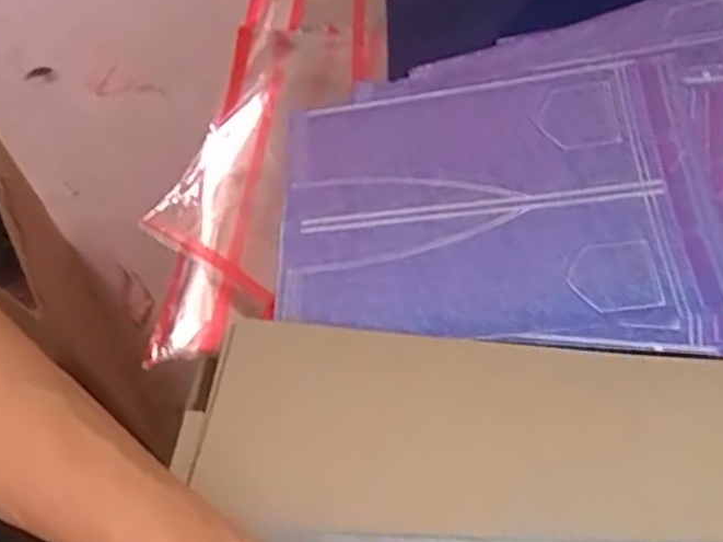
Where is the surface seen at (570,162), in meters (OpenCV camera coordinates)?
(0.145, -0.075, 0.521)

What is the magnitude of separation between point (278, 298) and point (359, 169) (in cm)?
11.9

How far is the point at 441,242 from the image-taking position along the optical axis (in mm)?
503

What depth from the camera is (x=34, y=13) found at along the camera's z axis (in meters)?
1.964

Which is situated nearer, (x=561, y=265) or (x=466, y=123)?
(x=561, y=265)

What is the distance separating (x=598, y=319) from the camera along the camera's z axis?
1.449ft

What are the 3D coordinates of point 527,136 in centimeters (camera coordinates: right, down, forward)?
(11.8, -9.5, 53.7)

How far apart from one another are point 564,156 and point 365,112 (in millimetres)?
154

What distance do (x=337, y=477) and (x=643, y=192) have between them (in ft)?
1.455

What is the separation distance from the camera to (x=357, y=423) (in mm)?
771

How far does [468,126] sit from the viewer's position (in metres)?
0.558

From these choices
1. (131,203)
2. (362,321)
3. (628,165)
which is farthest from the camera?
(131,203)

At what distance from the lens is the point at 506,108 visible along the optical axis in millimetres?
554

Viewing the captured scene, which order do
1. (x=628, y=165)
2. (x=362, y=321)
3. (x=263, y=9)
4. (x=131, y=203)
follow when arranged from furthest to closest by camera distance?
(x=131, y=203) → (x=263, y=9) → (x=628, y=165) → (x=362, y=321)

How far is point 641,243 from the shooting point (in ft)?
1.554

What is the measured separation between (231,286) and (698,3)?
40.1 cm

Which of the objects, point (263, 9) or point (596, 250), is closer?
point (596, 250)

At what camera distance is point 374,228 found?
0.524 meters

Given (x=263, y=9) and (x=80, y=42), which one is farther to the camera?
(x=80, y=42)

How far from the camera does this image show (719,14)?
551mm

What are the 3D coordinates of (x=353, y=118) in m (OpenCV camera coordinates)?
(-0.004, -0.113, 0.583)

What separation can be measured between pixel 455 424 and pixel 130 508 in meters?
0.449

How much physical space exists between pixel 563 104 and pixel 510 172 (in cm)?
7.0
